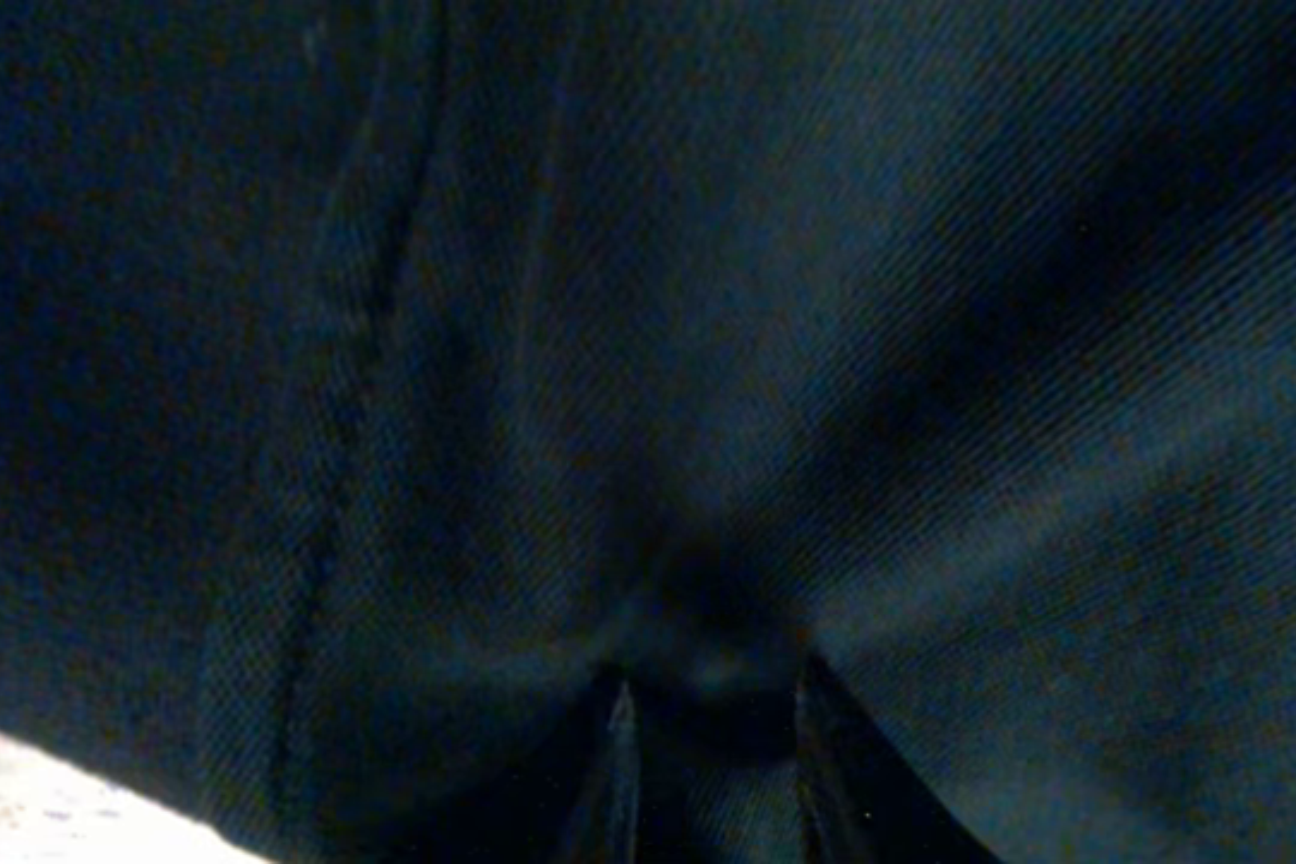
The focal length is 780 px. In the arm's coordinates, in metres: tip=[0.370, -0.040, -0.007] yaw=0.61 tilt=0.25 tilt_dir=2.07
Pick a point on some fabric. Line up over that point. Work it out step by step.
Fabric: at (723, 430)
Where the gripper would land: (715, 704)
Error right in the picture: about 0.001 m
Error up in the picture: about 0.035 m
Picture right, in the arm's axes = (cos(yaw), sin(yaw)) = (cos(0.61), sin(0.61)) = (0.820, 0.573)
Picture up, in the arm's axes = (-sin(yaw), cos(yaw)) = (-0.573, 0.820)
Move = error right * picture right + error up * picture up = 0.001 * (0.820, 0.573) + 0.035 * (-0.573, 0.820) = (-0.019, 0.029) m
Target = tip + move = (0.370, -0.040) + (-0.019, 0.029) = (0.351, -0.011) m
Length of the move = sqrt((-0.019)^2 + 0.029^2) = 0.035 m
Lined up to begin with (within 0.02 m)? 0.035 >= 0.02, so no
